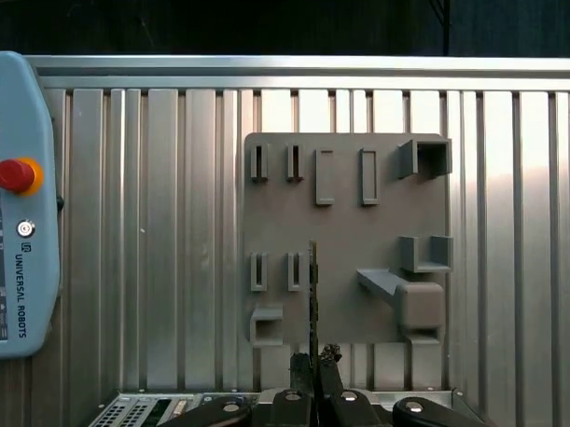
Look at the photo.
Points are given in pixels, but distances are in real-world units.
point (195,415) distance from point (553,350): 431 millimeters
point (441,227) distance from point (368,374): 172 millimeters
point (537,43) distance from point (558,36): 76 millimeters
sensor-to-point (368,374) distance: 384 millimeters
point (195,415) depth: 99 millimeters
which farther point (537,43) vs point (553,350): point (537,43)
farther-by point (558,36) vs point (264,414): 1120 millimeters
